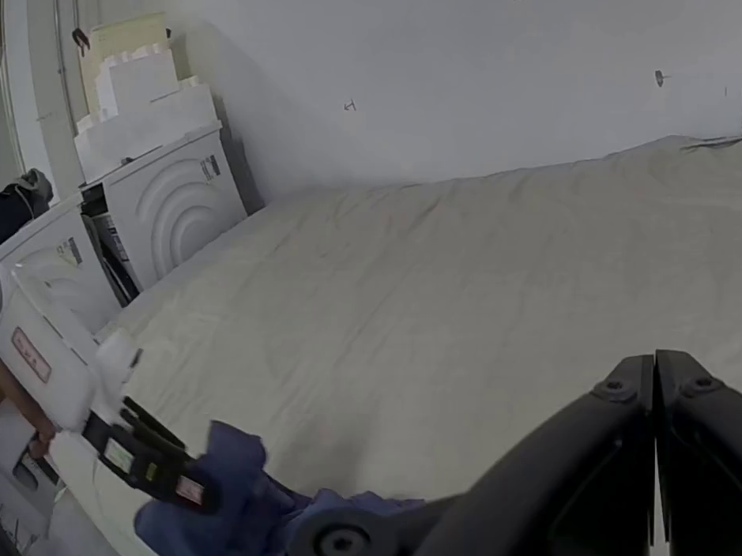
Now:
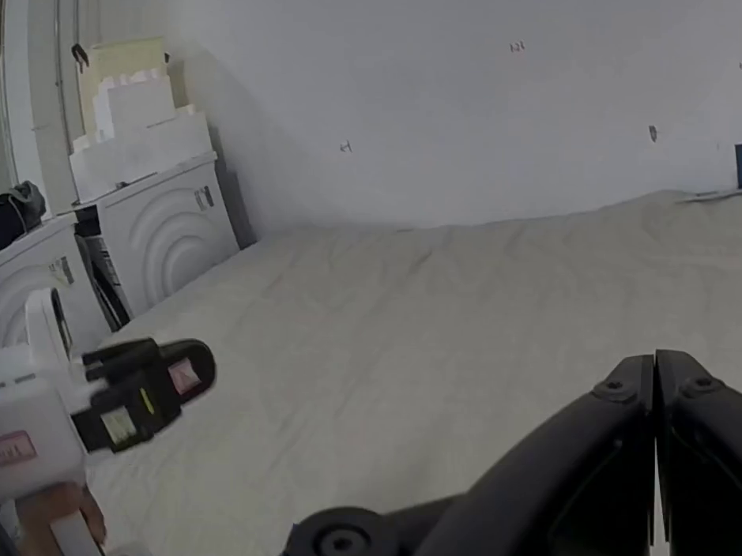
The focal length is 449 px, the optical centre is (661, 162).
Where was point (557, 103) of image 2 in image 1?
[561, 50]
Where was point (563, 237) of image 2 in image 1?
[569, 184]
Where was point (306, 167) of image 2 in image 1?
[311, 129]
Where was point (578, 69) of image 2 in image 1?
[581, 15]
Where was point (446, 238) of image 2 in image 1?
[452, 191]
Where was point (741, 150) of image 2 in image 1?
out of view
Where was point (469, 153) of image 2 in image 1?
[474, 105]
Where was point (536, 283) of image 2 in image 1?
[541, 228]
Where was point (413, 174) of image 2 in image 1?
[419, 129]
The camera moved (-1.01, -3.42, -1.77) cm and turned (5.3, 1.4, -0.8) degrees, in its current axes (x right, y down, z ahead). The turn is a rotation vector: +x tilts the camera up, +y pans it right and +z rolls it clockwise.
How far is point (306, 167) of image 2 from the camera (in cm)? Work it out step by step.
In image 1: (311, 129)
Lens distortion: too large to triangulate
Depth ≈ 122.9 cm
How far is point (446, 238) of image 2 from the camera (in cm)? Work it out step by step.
In image 1: (452, 191)
Lens distortion: too large to triangulate
Depth ≈ 109.5 cm
